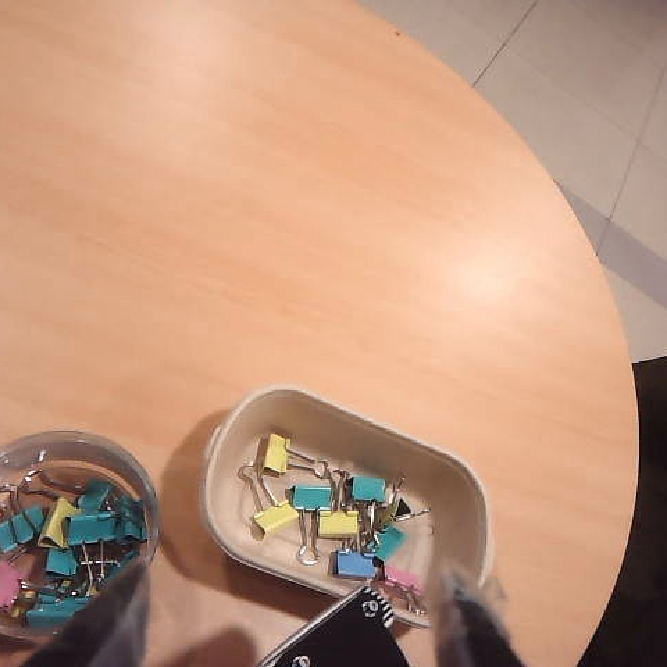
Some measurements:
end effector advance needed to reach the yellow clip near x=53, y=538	176 millimeters.
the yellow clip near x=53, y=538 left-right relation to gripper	Left.
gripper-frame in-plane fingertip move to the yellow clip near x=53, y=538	152 millimeters left and 179 millimeters down.
